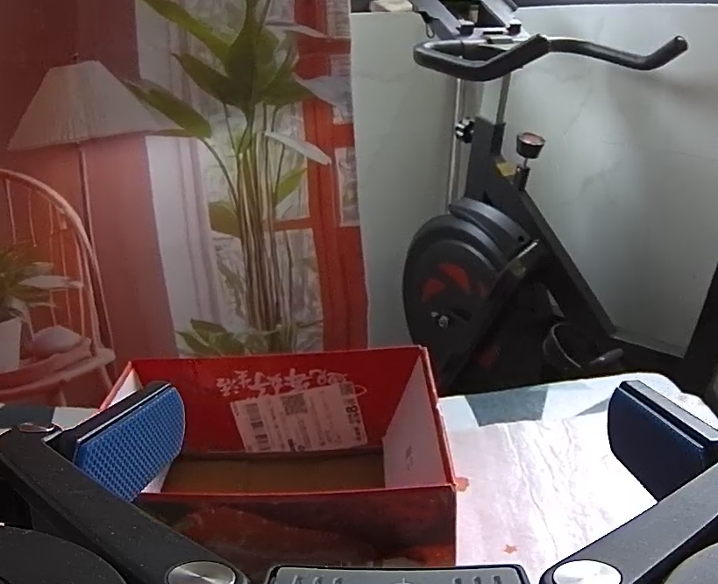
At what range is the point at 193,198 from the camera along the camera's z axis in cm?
106.7

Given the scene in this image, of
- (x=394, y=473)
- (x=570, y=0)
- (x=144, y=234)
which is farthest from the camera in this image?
(x=570, y=0)

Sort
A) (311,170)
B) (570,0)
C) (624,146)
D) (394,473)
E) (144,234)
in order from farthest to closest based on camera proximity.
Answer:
(570,0) > (624,146) > (311,170) > (144,234) > (394,473)

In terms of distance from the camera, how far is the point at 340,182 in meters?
1.197

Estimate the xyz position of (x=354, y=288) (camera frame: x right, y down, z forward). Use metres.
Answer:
(-0.009, -0.007, 1.275)

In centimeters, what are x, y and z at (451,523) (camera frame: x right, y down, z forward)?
(6.6, 17.1, 45.8)

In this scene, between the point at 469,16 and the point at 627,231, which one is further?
the point at 627,231

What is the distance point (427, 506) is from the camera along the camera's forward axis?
0.450 m

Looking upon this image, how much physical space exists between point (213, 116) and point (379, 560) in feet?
2.615

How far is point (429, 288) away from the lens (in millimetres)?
1532

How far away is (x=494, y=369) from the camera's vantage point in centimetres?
141.0

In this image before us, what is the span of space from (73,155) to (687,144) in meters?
1.123

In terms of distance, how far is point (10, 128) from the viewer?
87.9 cm

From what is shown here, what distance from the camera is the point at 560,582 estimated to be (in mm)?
59

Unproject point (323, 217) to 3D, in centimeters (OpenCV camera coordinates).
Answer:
(-6.6, -13.7, 120.0)

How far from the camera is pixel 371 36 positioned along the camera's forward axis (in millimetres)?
1507

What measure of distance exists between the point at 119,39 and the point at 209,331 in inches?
20.65

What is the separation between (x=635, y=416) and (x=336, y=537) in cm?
38.4

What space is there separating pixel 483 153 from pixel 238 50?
53.5cm

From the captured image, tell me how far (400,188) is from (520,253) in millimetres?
502

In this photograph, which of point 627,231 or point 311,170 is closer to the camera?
point 311,170

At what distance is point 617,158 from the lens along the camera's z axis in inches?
52.50

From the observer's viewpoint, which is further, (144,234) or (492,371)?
(492,371)
